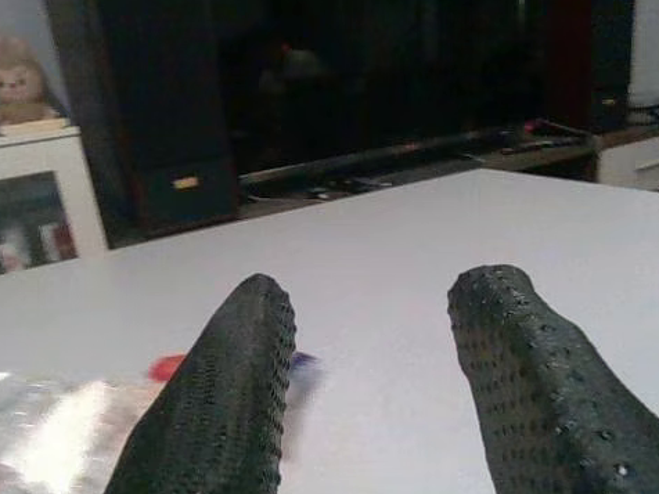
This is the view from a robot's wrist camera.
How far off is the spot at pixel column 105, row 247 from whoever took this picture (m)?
1.185
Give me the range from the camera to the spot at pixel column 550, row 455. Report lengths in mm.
63
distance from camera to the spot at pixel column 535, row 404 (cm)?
6.7
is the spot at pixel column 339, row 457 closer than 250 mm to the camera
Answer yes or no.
No
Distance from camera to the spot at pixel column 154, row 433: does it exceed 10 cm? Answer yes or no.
No
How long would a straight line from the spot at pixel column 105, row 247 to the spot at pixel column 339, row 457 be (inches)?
39.5
